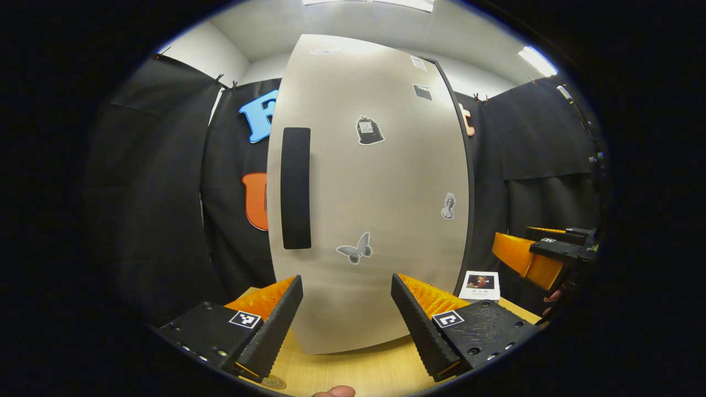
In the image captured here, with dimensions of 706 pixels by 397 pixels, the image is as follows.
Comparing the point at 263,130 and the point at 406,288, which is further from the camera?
the point at 263,130

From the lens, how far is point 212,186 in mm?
629

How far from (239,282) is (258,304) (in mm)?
856

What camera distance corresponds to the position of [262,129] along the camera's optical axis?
2.298 feet

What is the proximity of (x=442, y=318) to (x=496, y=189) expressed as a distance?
116.4 cm

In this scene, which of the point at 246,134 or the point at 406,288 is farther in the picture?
the point at 246,134

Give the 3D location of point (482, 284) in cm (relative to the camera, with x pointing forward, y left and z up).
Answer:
(44.7, -49.0, -36.2)

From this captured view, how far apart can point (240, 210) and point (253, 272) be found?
0.339 meters

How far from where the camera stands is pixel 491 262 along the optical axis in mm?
829

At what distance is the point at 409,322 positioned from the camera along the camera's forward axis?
0.286 ft

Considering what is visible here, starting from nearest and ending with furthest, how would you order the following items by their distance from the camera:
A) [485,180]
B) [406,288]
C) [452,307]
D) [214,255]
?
1. [452,307]
2. [406,288]
3. [214,255]
4. [485,180]

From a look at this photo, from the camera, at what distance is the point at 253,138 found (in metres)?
0.694

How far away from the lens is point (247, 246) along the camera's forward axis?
0.662 meters

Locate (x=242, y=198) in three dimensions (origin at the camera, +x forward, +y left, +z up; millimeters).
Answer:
(669, 489, 10)

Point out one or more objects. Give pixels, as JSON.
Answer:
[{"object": "shut cabinet door", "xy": [369, 192]}]

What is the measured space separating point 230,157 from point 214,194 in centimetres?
21.6

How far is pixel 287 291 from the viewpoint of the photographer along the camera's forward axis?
0.111 m

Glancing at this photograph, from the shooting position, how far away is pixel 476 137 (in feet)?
2.698
